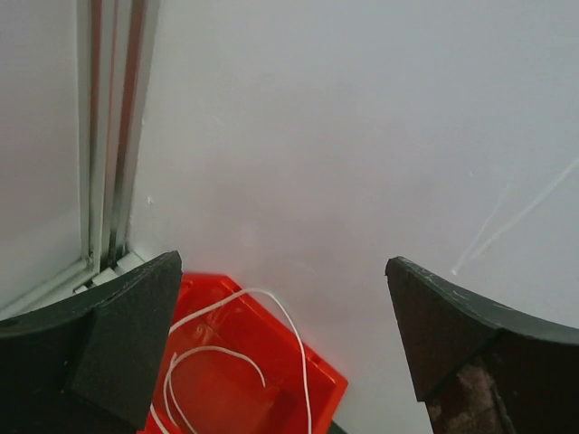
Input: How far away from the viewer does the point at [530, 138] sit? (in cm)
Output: 13.9 centimeters, roughly.
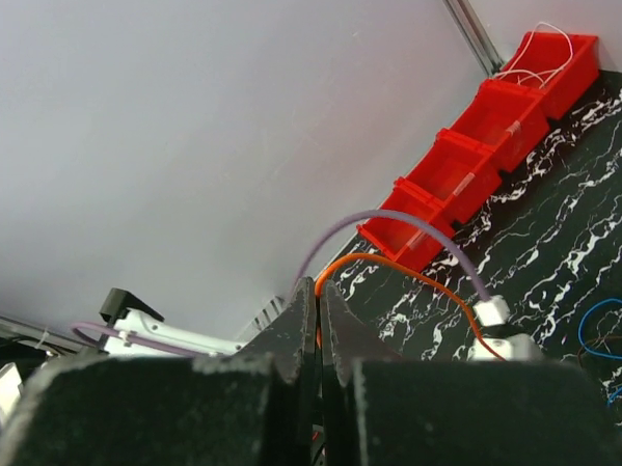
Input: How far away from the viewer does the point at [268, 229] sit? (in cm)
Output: 89.4 centimeters, roughly.
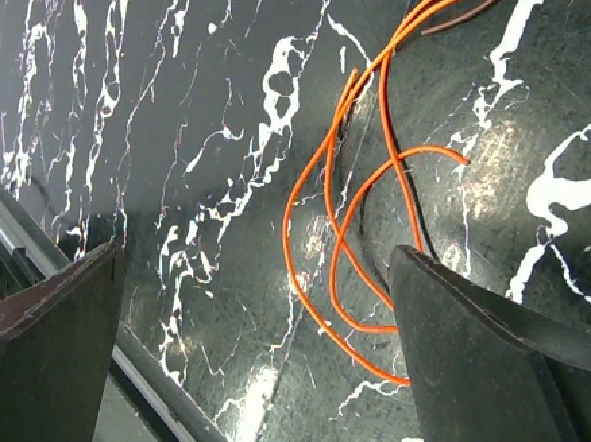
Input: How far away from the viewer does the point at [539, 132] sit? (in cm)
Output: 17.0 centimeters, roughly.
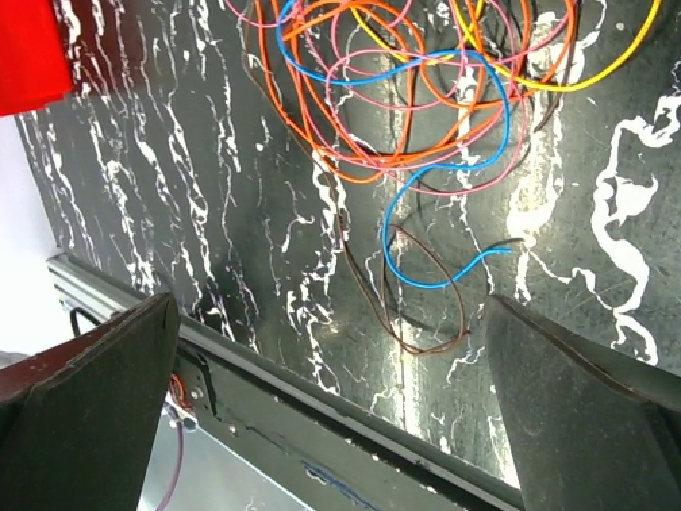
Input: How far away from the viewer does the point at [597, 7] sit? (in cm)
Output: 19.8 centimeters, roughly.
